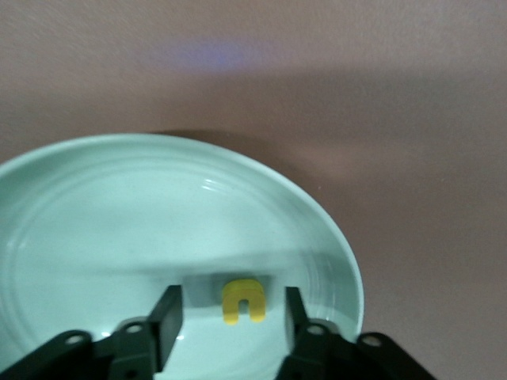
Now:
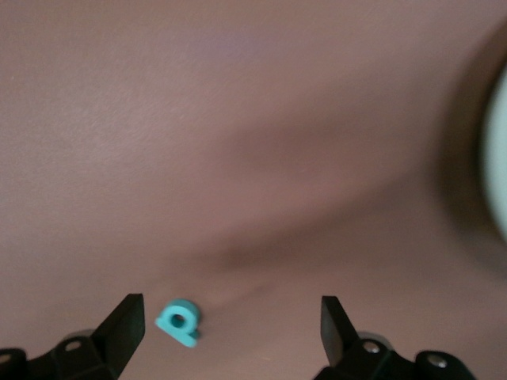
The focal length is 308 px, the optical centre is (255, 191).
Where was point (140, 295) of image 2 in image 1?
on the gripper
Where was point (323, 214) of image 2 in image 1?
out of view
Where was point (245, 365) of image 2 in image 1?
out of view
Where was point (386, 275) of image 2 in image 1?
out of view
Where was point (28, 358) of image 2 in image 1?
on the gripper
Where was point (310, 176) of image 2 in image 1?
out of view
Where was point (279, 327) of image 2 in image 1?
out of view
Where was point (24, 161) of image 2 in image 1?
out of view
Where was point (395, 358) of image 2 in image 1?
on the gripper
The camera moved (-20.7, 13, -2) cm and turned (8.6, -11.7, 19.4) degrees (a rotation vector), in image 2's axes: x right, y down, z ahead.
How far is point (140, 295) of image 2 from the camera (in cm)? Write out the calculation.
In image 1: it moves with the camera, so can't triangulate
Estimated depth ≈ 14.7 cm
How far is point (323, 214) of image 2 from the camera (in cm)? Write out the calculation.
In image 1: out of view, so can't triangulate
Estimated depth ≈ 19.8 cm
